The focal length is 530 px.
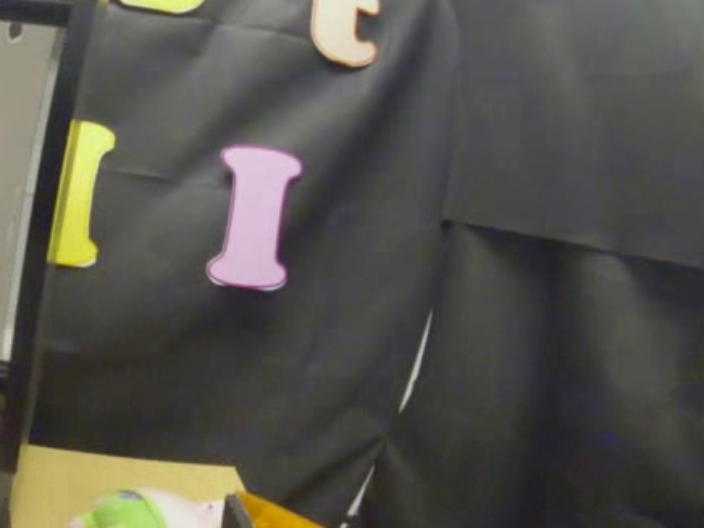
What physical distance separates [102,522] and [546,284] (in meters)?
0.696

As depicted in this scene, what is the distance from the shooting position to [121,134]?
27.73 inches

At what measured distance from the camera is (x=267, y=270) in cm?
80.8

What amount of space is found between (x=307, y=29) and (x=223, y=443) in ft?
2.652

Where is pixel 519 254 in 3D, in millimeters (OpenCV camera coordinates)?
(277, -21, 808)

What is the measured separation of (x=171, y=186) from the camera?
740 mm

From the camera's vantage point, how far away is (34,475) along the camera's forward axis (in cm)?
56.9

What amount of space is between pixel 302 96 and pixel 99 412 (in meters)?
0.672

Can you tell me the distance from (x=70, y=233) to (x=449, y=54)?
799 millimetres

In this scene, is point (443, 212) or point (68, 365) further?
point (443, 212)

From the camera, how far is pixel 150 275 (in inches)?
28.95

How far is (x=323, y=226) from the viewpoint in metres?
0.843

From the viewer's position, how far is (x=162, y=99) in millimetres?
726

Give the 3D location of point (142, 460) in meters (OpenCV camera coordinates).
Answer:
(-0.306, 0.355, 0.713)

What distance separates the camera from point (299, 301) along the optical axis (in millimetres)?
836

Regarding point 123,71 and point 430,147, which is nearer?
point 123,71

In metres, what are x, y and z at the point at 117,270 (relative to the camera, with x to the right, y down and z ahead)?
(-0.346, 0.009, 0.713)

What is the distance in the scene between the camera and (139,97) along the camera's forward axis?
0.712 meters

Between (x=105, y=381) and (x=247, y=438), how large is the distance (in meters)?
0.268

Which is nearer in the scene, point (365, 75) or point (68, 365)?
point (68, 365)

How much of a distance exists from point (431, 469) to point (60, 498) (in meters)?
0.606
